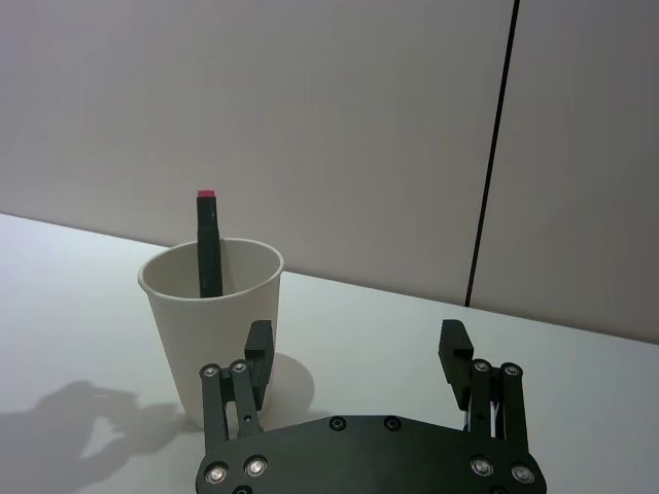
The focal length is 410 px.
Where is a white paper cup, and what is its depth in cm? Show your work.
Pixel: (202, 331)
Edge pixels: (164, 345), (277, 306)
Size in the image = sqrt((277 - 164)**2 + (345 - 306)**2) = 120 px
Actual size ~ 7.2 cm
Distance = focal length * actual size / size in the image = 410 * 7.2 / 120 = 24.6 cm
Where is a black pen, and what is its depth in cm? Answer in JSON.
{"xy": [209, 261], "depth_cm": 27.6}
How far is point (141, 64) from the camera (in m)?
0.465
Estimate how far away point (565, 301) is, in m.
0.394
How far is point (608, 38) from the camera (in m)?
0.306
